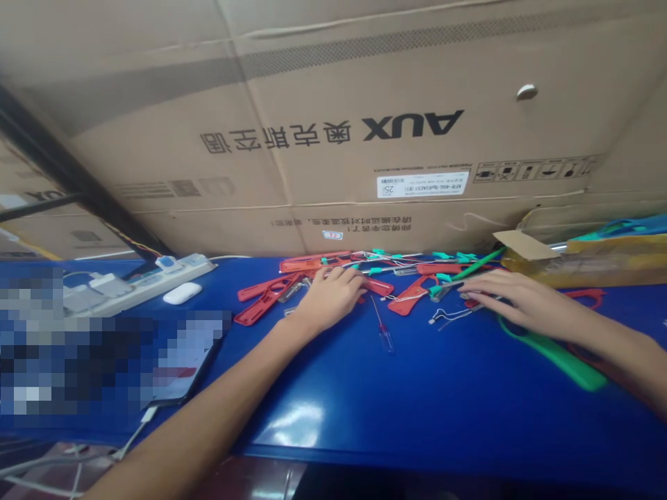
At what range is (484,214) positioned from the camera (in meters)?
0.389

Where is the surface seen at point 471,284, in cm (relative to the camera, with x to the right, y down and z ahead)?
(19.7, 6.6, 30.2)

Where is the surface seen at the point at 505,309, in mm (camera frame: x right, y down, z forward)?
(213, 98, 258)

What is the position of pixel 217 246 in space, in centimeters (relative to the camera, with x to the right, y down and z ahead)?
(-28.9, -1.0, 58.6)

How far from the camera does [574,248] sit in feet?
0.936

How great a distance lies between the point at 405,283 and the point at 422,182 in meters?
0.238

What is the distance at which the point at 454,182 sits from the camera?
349mm

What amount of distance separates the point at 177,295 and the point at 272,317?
0.671 ft

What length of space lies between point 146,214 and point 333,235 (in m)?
0.412

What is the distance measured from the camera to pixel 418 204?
39.2 centimetres

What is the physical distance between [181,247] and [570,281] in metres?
0.827

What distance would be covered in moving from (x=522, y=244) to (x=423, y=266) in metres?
0.167

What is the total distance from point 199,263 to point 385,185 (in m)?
0.453

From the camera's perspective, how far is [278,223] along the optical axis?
48.3cm

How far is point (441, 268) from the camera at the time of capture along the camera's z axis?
42.3cm

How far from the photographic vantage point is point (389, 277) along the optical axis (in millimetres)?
434

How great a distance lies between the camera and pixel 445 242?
457mm

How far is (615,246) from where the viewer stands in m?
0.283
